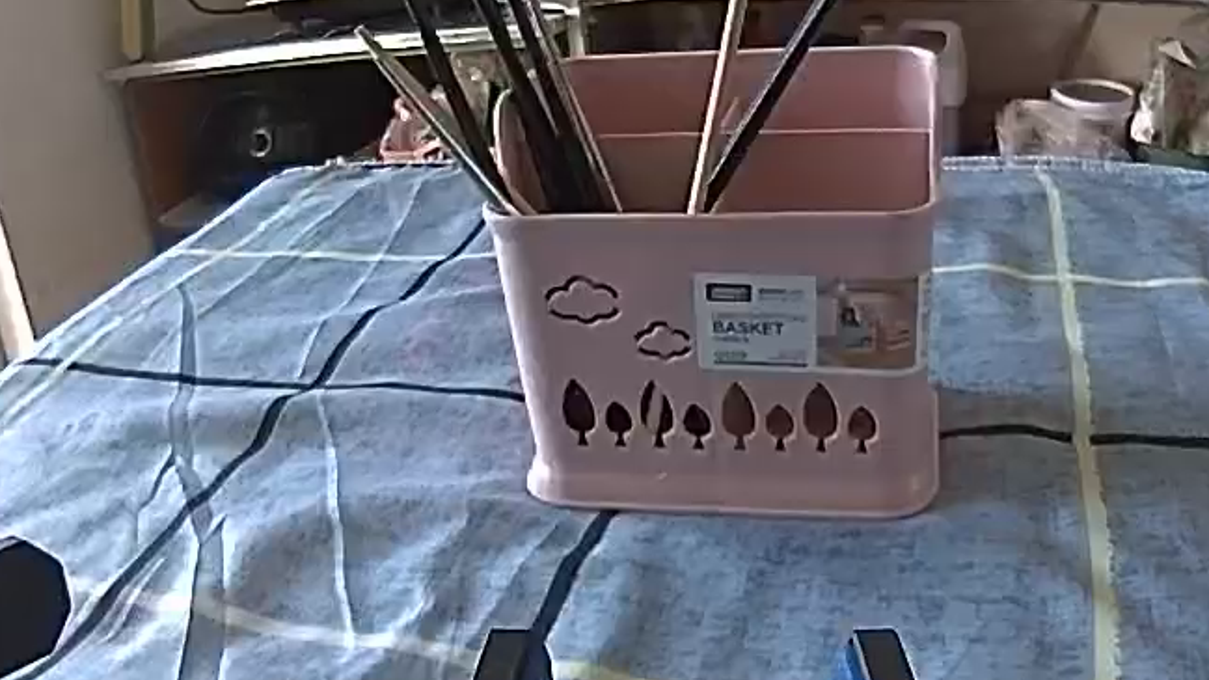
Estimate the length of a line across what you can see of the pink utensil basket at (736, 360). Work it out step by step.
Physical span ≈ 13.9 cm
Opposite edges: (502, 282), (926, 282)
Apparent span = 926 − 502 = 424 px
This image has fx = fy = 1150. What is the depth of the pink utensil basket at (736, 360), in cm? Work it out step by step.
Distance from the camera = focal length × physical span ÷ apparent span = 1150 × 13.9 ÷ 424 = 37.7 cm
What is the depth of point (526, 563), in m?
0.375
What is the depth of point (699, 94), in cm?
42.6
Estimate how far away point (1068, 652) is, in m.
0.314
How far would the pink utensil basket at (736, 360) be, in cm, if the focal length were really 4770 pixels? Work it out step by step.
Distance from the camera = focal length × physical span ÷ apparent span = 4770 × 13.9 ÷ 424 = 156.4 cm
